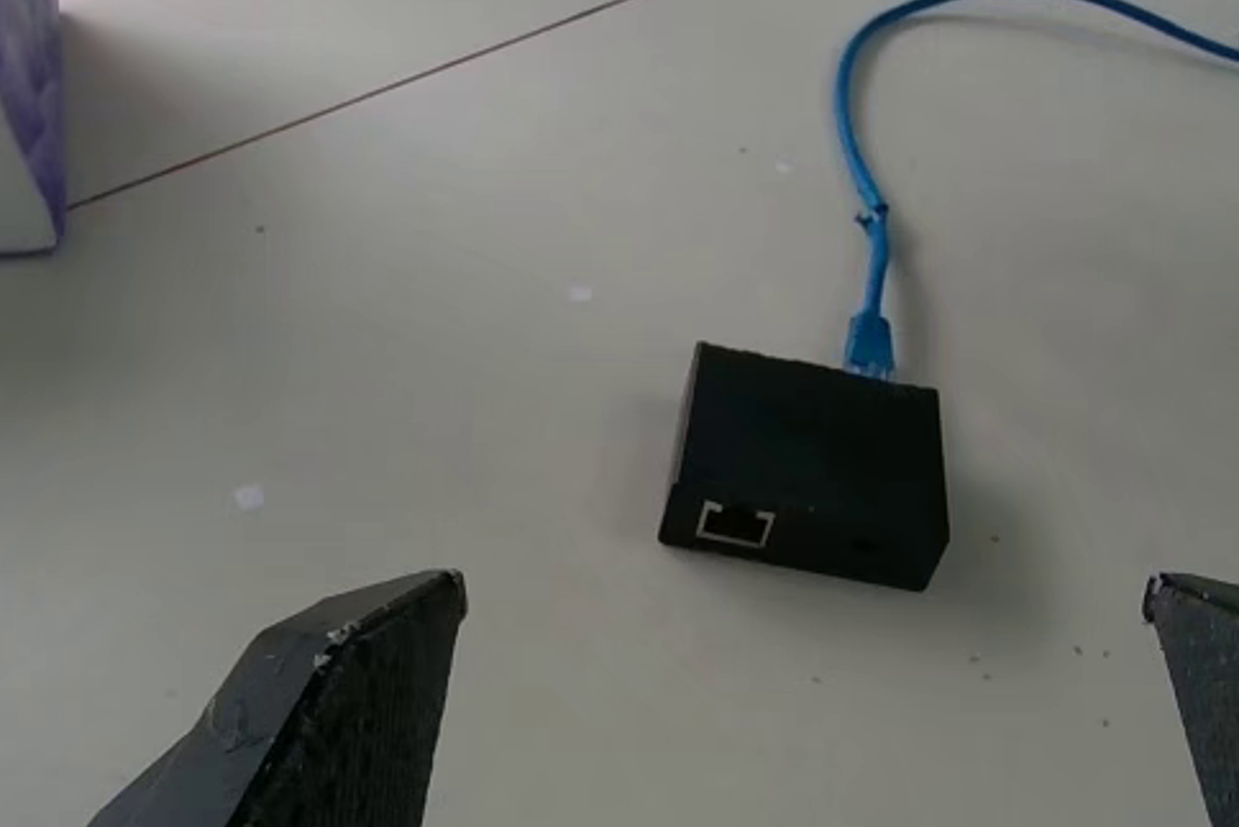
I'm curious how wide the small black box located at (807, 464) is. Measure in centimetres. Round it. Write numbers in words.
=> six centimetres
